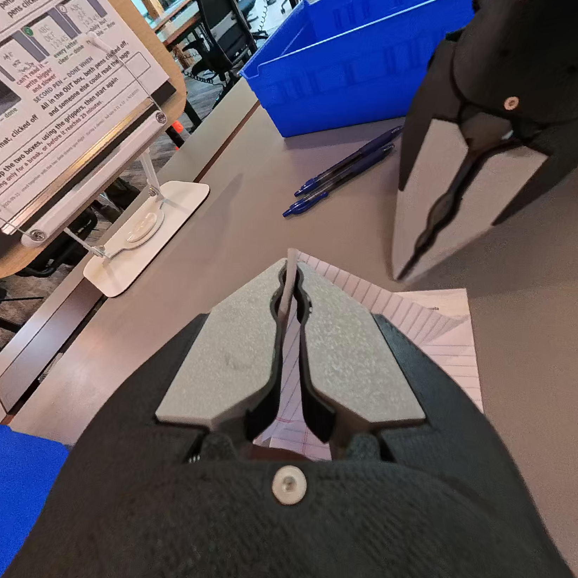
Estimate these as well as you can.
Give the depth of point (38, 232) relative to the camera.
Looks like 11.5 inches.

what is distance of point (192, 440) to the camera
Its depth is about 2.4 inches.

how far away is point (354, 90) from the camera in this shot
It's 13.0 inches away.

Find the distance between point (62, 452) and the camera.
Around 10.4 inches.

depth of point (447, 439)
Somewhere near 2.4 inches.

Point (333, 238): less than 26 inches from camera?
yes

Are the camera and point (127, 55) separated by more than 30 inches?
no

